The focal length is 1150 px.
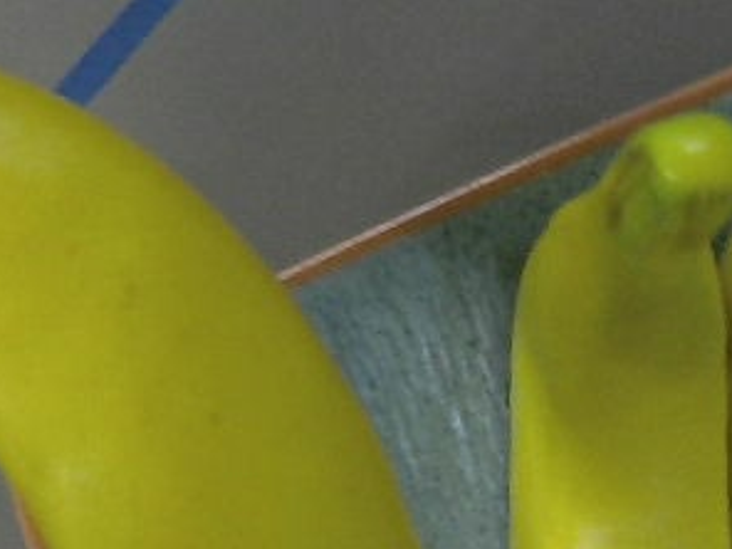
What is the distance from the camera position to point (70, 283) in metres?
0.123

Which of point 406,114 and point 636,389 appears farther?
point 406,114

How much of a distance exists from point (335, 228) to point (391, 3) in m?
0.060

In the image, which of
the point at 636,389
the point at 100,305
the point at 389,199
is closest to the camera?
the point at 100,305

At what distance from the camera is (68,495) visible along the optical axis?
4.82 inches

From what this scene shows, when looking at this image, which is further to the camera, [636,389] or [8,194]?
[636,389]

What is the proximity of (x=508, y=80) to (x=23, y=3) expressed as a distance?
0.419 feet

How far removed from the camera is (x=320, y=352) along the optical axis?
0.137m

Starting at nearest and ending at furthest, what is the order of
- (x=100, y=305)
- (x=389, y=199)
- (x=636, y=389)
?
(x=100, y=305), (x=636, y=389), (x=389, y=199)

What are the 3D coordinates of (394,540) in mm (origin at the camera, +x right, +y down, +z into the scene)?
(3, 29, 130)

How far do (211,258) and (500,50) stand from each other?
17.6 cm

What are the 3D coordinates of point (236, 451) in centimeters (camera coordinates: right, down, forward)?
(-1.4, 1.9, 12.2)

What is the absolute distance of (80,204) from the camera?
0.127m

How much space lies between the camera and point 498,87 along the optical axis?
290 mm

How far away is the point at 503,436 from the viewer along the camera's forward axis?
0.219 meters

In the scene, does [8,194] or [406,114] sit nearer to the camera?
[8,194]

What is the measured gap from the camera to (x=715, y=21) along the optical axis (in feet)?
0.959

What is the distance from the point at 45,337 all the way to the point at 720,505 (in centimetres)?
12.3

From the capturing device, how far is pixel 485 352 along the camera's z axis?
22.1cm

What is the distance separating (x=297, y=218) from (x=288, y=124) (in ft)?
0.080

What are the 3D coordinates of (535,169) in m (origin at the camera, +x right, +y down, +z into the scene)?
(0.032, -0.020, 0.226)

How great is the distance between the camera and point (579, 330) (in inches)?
7.53
